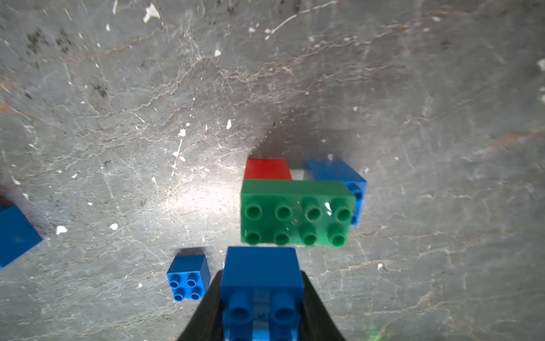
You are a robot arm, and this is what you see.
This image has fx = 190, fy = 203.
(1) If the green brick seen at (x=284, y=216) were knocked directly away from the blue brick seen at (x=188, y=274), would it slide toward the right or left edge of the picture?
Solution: Right
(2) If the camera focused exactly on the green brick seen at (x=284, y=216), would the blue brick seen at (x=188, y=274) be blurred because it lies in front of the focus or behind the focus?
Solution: Behind the focus
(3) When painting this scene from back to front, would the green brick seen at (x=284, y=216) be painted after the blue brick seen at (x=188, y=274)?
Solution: Yes
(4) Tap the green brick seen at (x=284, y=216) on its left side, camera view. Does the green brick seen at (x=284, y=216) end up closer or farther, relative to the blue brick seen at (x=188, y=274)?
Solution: Farther
